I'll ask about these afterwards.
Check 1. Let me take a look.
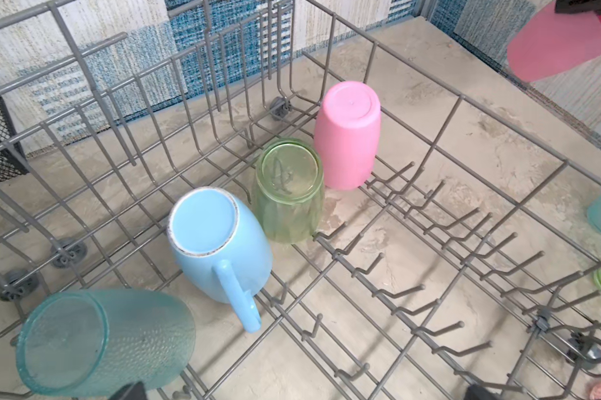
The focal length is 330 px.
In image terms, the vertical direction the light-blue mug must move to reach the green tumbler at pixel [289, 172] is up.
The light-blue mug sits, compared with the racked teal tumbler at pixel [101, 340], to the right in the photo.
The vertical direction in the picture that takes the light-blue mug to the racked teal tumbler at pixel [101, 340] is down.
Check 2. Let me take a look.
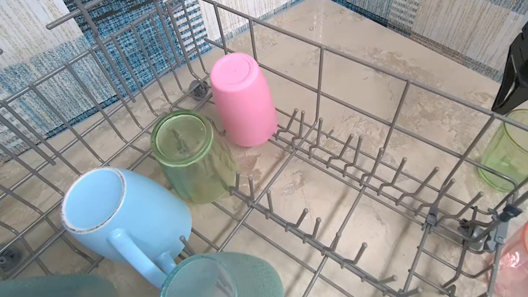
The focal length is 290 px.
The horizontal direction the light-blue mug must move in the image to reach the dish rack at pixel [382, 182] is right.
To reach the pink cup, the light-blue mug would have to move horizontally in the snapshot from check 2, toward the right.
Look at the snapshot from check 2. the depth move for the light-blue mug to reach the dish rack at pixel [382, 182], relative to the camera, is farther
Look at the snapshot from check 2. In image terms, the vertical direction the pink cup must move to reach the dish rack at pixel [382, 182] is down.
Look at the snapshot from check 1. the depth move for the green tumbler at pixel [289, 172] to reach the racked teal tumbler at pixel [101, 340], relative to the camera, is closer
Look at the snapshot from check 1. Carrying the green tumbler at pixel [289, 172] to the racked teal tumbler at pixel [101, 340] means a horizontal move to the left in the frame.
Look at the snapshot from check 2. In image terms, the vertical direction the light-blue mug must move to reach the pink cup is up.
